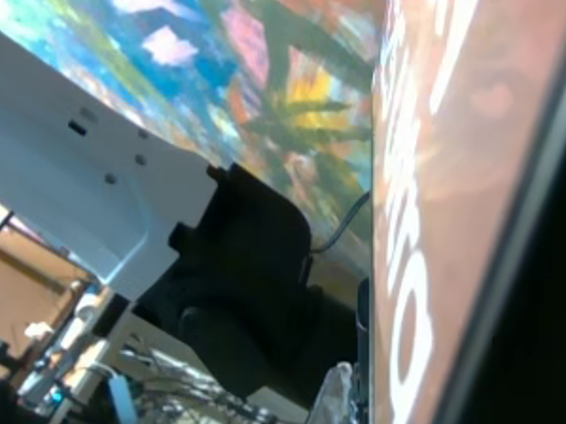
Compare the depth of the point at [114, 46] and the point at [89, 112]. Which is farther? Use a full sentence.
Of the point at [114, 46] and the point at [89, 112], the one farther from the camera is the point at [114, 46].

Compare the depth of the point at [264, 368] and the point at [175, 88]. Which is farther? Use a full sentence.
Of the point at [264, 368] and the point at [175, 88], the one farther from the camera is the point at [175, 88].

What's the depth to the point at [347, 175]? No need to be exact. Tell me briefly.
The point at [347, 175] sits 5 ft from the camera.

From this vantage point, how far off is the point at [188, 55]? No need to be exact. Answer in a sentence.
The distance between the camera and the point at [188, 55] comes out to 4 ft.

